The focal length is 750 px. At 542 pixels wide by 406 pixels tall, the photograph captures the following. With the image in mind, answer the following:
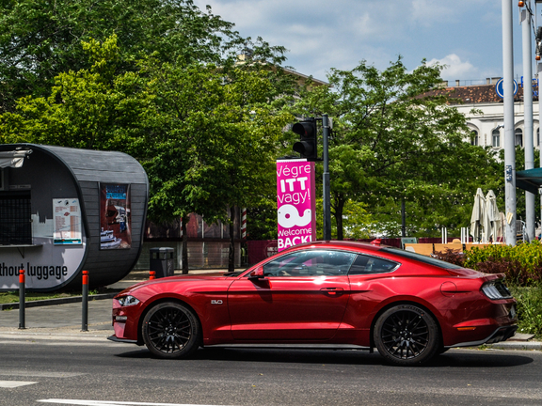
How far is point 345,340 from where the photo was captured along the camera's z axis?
28.4 feet

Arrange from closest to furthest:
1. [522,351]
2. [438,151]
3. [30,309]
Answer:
[522,351]
[30,309]
[438,151]

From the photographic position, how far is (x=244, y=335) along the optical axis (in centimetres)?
891

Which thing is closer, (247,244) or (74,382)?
(74,382)

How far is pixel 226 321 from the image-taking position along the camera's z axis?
897 cm

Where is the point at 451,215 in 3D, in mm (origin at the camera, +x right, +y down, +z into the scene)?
(10037, 708, 42044)

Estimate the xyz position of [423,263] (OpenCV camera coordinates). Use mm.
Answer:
(1779, 706, 8783)

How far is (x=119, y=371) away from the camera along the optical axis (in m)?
8.37

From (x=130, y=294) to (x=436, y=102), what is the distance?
25.1 meters

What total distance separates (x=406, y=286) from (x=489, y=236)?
48.5 ft

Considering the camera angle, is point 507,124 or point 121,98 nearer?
point 507,124

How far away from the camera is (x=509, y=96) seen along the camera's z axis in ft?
54.2

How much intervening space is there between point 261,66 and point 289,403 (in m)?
30.8

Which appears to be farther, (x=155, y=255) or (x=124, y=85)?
(x=124, y=85)

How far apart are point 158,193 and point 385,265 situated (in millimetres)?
17177

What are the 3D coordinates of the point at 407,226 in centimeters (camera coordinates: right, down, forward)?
(870, 146, 4795)

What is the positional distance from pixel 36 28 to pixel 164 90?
796 cm

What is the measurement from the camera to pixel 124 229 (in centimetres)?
1946

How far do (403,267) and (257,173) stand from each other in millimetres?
19156

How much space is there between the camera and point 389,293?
8.55 m

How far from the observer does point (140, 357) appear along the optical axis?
376 inches

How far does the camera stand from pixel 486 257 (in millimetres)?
13724

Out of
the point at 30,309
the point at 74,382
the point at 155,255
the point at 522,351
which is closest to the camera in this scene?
the point at 74,382
